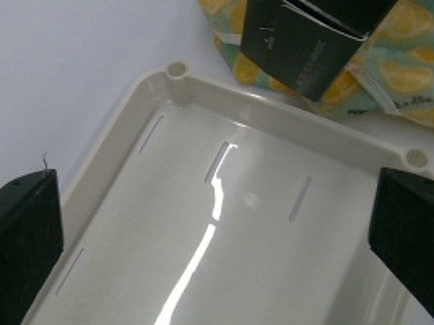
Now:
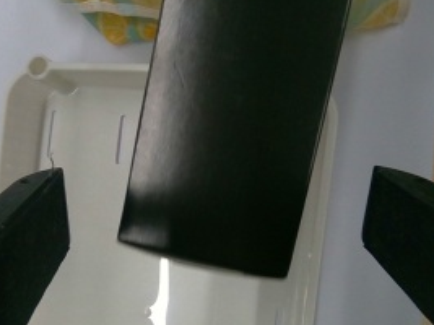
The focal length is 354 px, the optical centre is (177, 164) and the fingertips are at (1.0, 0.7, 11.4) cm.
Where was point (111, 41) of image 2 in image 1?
[238, 78]
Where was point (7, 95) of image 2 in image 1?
[138, 83]
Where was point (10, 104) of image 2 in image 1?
[135, 93]
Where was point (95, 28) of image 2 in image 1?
[226, 64]
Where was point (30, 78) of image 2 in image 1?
[164, 77]
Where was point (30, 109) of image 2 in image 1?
[145, 105]
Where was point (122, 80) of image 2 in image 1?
[240, 109]
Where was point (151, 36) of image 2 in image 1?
[279, 89]
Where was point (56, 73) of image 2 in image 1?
[188, 81]
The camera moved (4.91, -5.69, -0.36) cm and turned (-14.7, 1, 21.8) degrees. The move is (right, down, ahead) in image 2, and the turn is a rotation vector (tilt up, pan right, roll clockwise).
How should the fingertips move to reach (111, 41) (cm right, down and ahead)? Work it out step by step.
Same point in image 1: (238, 78)
Lens distortion: small
Corrected for the turn = (238, 78) rotated by (14.7, -1, -21.8) degrees = (180, -43)
Disparity in y = -43 − 41 = -84 px
Pixels from centre = -43 − 164 = -207 px
Depth = (focal length × move down − pixels from centre × move ahead) ÷ disparity = (354 × (-5.69) − (-207) × (-0.36)) ÷ (-84) = (-2014.26 − 74.52) ÷ (-84) = -2088.78 ÷ (-84) = 24.9 cm
Right of the camera = (x − centre x) × depth ÷ focal length = (111 − 177) × 24.9 ÷ 354 = -4.6 cm
Down from the camera = (y − centre y) × depth ÷ focal length = (41 − 164) × 24.9 ÷ 354 = -8.7 cm
Offset = (right, down, depth) − fingertips = (-4.6, -8.7, 24.9) − (1.0, 0.7, 11.4) = (-5.6, -9.4, 13.5) cm
If I closed now, would that point be between the fingertips? no
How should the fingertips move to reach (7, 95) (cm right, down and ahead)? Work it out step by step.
Same point in image 1: (138, 83)
Lens distortion: small
Corrected for the turn = (138, 83) rotated by (14.7, -1, -21.8) degrees = (80, 6)
Disparity in y = 6 − 95 = -89 px
Pixels from centre = 6 − 164 = -158 px
Depth = (focal length × move down − pixels from centre × move ahead) ÷ disparity = (354 × (-5.69) − (-158) × (-0.36)) ÷ (-89) = (-2014.26 − 56.88) ÷ (-89) = -2071.14 ÷ (-89) = 23.3 cm
Right of the camera = (x − centre x) × depth ÷ focal length = (7 − 177) × 23.3 ÷ 354 = -11.2 cm
Down from the camera = (y − centre y) × depth ÷ focal length = (95 − 164) × 23.3 ÷ 354 = -4.5 cm
Offset = (right, down, depth) − fingertips = (-11.2, -4.5, 23.3) − (1.0, 0.7, 11.4) = (-12.2, -5.2, 11.9) cm
If I closed now, would that point be between the fingertips? no
